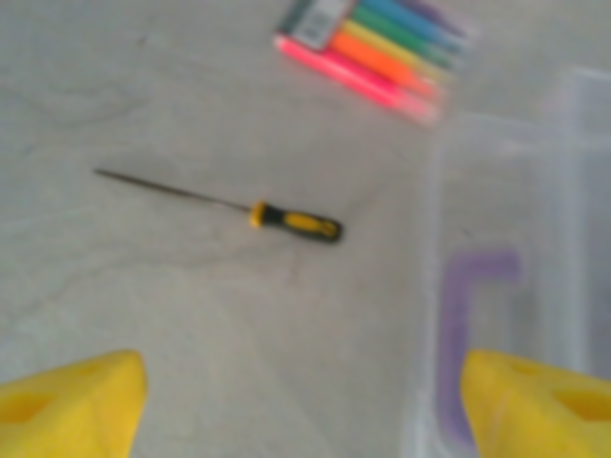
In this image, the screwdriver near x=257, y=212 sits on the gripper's left.
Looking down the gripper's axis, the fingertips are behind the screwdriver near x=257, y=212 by 16 cm.
